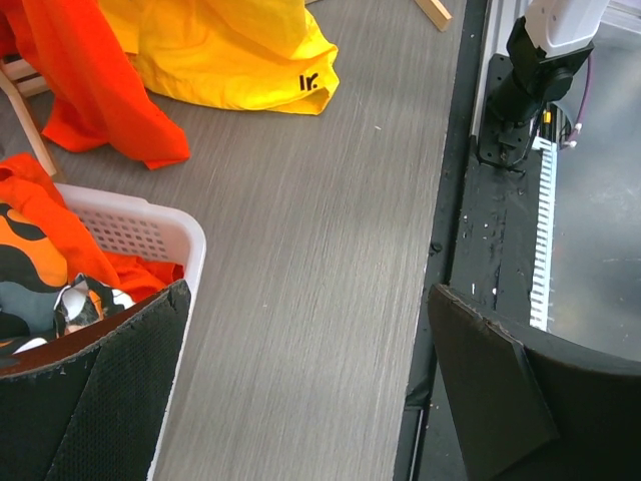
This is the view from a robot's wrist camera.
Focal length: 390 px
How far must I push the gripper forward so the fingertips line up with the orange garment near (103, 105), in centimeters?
22.2 centimeters.

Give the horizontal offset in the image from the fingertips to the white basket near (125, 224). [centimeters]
17.9 centimeters to the left.

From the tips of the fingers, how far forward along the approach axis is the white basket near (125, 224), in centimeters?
16.7 centimeters.

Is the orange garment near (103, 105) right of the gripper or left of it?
Left.

